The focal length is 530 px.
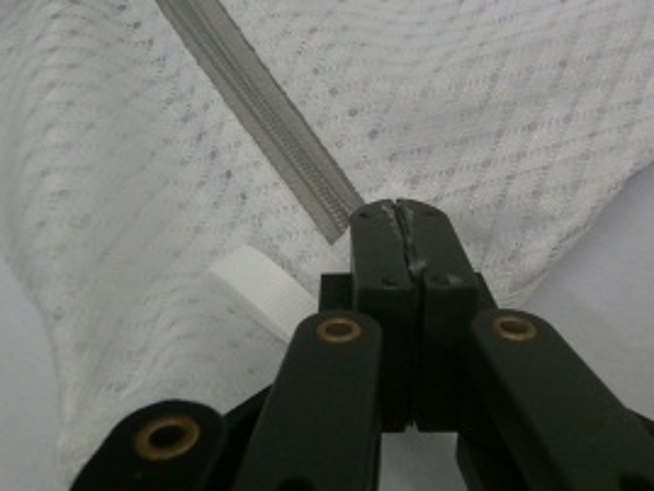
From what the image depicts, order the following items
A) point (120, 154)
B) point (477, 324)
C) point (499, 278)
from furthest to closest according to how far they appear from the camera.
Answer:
point (120, 154) → point (499, 278) → point (477, 324)

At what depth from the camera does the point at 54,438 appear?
0.114 m

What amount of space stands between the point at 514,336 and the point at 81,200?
0.087m

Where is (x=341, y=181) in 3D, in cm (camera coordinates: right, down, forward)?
(0.3, -1.3, 10.9)

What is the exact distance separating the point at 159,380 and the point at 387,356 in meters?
0.044

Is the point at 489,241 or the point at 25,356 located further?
the point at 25,356

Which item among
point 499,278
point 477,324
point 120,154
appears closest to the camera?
point 477,324

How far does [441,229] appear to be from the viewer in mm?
87

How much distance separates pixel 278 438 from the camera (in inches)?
2.02

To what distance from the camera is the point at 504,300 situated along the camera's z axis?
9.2 centimetres

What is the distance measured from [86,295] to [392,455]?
65mm

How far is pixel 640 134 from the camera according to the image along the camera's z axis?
0.371 feet

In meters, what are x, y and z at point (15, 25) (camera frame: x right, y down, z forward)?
(-0.094, -0.067, 0.164)

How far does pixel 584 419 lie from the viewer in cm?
5.2

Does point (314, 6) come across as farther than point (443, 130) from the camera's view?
Yes

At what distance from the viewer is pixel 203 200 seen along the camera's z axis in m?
0.112

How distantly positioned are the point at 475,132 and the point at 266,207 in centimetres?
4.6

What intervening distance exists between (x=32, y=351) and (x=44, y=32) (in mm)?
74

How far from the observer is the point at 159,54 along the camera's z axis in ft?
0.441

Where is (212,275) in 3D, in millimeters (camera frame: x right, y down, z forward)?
(-21, 6, 101)

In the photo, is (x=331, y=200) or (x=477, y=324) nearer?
(x=477, y=324)

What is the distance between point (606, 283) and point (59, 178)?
0.113m

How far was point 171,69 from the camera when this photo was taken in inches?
5.20
